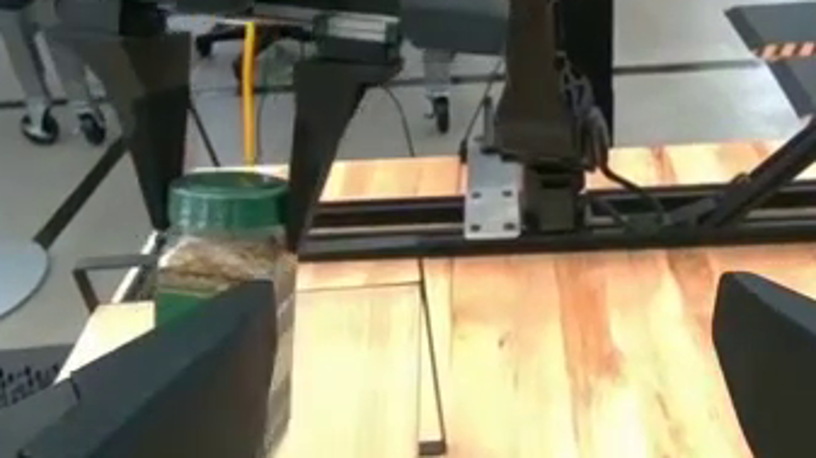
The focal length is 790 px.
Would a small pan to the right move the lid closer to the edge of the picture?
=> Yes
If the green-lidded spice jar is the target, is a rightward correction in the camera view the wrong move?
=> Yes
If you covered the half of the photo that does show the lid, which half would stay visible, right or left?
=> Right
